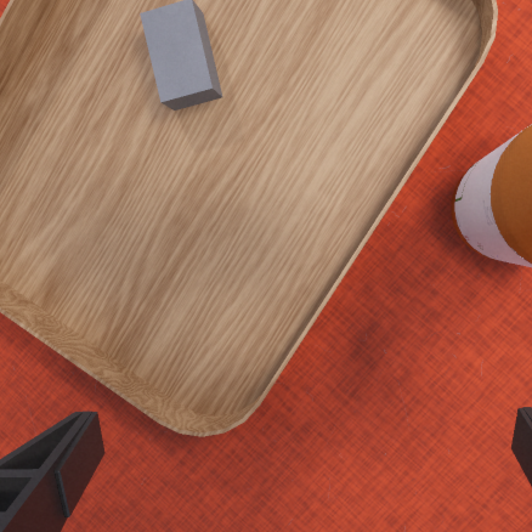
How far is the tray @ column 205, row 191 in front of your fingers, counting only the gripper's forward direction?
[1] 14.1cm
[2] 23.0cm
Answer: 2
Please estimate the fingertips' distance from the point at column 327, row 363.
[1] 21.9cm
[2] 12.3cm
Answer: 1
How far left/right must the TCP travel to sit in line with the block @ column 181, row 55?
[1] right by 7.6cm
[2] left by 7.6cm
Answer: 2
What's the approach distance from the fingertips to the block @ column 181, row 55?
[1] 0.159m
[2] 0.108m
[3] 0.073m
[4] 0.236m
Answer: 4
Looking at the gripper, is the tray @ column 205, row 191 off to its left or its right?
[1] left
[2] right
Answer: 1
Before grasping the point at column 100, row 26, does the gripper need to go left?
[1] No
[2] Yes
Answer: 2
